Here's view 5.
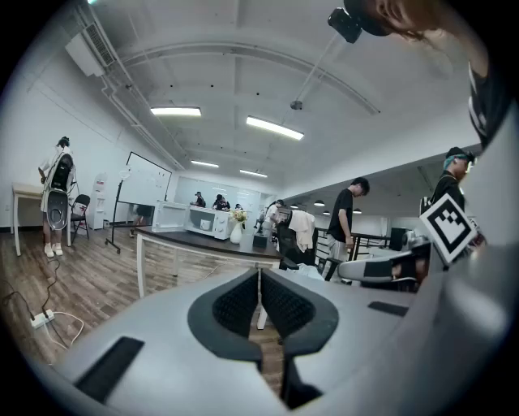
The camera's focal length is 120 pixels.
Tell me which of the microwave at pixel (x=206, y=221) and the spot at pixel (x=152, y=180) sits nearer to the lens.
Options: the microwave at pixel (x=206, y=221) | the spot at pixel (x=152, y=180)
the microwave at pixel (x=206, y=221)
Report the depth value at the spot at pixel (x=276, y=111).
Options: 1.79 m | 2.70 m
2.70 m
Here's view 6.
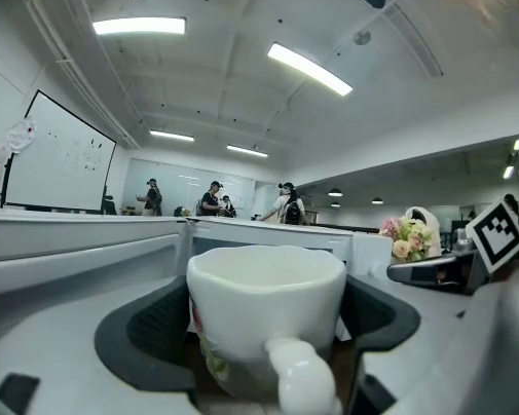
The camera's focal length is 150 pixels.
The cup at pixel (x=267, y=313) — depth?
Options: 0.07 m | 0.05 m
0.07 m
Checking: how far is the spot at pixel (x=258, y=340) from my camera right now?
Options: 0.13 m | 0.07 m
0.07 m
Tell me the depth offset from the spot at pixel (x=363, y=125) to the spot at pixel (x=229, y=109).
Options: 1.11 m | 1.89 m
1.11 m
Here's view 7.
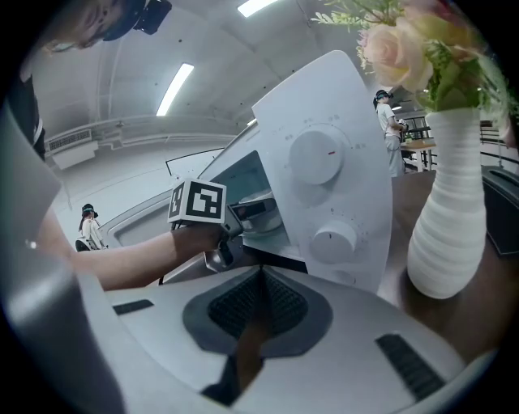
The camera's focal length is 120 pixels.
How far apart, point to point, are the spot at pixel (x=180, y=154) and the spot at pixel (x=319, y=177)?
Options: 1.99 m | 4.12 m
4.12 m
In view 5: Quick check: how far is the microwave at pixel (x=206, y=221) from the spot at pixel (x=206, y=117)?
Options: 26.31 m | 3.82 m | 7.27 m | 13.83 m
3.82 m
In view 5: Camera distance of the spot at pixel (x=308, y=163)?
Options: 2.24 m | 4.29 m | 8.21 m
4.29 m
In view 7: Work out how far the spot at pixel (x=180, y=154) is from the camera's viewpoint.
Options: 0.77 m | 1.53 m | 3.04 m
3.04 m
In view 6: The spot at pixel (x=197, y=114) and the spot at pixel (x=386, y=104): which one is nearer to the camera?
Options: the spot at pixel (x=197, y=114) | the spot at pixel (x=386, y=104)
the spot at pixel (x=386, y=104)
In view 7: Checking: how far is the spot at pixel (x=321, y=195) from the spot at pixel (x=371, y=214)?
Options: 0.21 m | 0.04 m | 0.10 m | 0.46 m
0.04 m
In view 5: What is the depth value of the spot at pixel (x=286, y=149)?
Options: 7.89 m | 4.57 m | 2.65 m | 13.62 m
4.57 m
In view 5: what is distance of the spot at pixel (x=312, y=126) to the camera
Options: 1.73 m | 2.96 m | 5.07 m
2.96 m
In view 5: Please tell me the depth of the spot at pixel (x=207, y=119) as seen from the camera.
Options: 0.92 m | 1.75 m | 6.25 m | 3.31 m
3.31 m
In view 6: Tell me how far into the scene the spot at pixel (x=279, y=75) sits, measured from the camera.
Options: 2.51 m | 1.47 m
2.51 m
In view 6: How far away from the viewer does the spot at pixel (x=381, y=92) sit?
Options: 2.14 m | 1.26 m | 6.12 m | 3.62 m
2.14 m
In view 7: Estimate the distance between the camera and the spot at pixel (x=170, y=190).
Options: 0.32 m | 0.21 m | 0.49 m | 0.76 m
0.32 m
